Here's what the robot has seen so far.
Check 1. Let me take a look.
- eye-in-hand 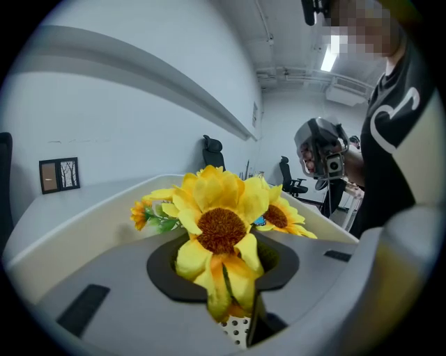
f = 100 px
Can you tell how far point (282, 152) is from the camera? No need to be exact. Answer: Roughly 2.5 meters from the viewpoint.
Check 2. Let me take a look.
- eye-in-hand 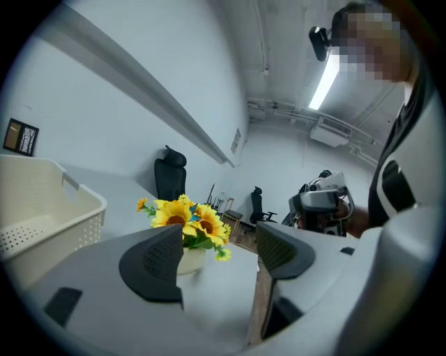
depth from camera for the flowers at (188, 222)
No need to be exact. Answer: It's about 0.2 meters away.
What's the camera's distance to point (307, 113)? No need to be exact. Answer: Looks like 1.9 meters.
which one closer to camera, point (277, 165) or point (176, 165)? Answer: Point (176, 165), I think.
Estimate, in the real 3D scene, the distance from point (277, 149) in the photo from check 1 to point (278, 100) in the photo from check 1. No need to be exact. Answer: Close to 1.4 meters.
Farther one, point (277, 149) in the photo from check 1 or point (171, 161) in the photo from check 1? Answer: I'd go with point (277, 149) in the photo from check 1.
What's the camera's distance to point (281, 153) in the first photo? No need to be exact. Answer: The depth is 2.5 meters.
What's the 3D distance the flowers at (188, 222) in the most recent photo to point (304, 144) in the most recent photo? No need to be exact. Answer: Roughly 3.3 meters in a straight line.
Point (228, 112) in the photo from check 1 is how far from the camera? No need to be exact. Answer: Depth: 1.1 meters.
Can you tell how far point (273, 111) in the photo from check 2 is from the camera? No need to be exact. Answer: Looks like 2.2 meters.
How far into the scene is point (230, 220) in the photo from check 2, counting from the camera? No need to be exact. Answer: Estimated at 2.5 meters.
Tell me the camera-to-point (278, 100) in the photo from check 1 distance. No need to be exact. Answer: Maybe 2.3 meters.
